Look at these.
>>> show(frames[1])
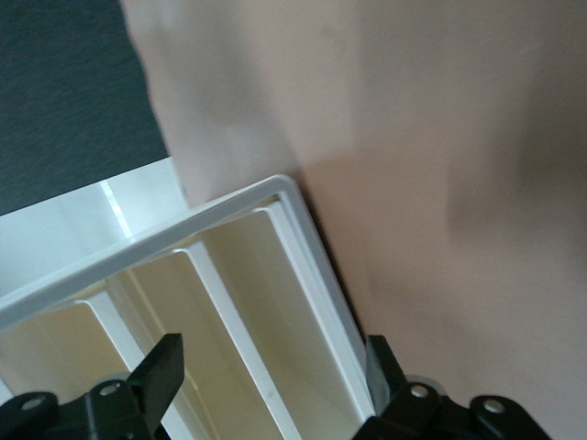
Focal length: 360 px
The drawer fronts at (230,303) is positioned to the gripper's left.
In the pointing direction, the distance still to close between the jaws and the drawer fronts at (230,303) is 9.3 cm.
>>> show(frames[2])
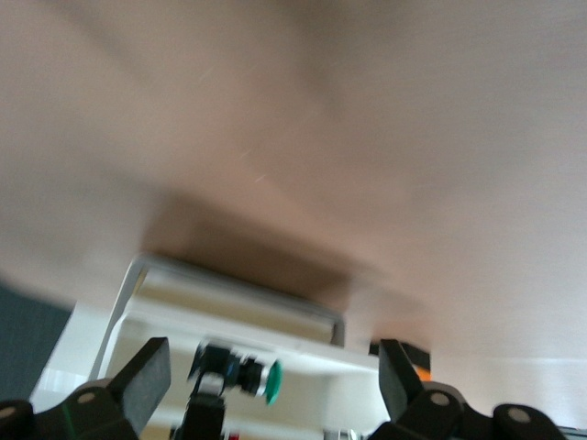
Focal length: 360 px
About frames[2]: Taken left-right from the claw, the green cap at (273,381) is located 1.3 cm to the left.
